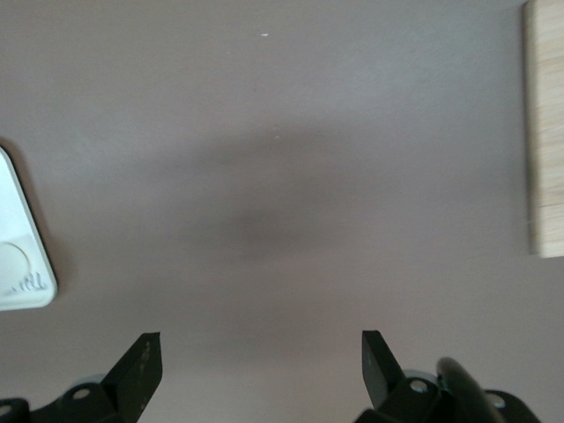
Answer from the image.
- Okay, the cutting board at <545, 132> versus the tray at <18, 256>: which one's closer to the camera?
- The cutting board is the nearer one.
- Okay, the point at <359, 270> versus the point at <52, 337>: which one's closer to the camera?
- The point at <359, 270> is the nearer one.
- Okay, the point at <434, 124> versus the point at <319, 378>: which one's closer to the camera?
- The point at <434, 124> is the nearer one.
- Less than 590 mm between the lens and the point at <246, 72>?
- yes
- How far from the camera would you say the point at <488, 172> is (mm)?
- The depth is 337 mm.
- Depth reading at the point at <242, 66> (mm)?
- 340 mm, roughly.
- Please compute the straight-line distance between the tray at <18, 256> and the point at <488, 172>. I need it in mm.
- About 563 mm apart.
